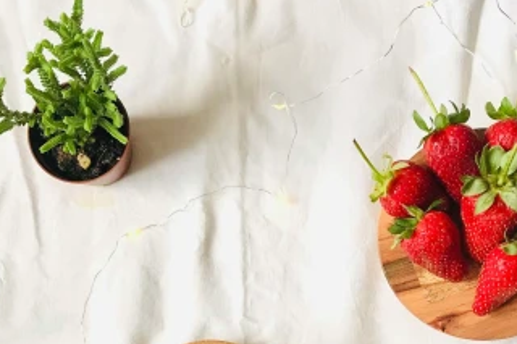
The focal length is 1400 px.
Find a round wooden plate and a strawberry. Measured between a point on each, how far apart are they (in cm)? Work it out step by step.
Round wooden plate: pixel (461, 294), depth ≈ 85.8 cm
Strawberry: pixel (448, 142), depth ≈ 81.8 cm
Difference across the image ≈ 8.8 cm
Depth difference = 85.8 − 81.8 = 4.0 cm
Distance = √(difference across the image² + depth difference²) = √(8.8² + 4.0²) = 9.7 cm
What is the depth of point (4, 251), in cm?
89.0
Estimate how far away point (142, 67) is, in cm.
89.9
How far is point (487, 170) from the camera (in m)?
0.807
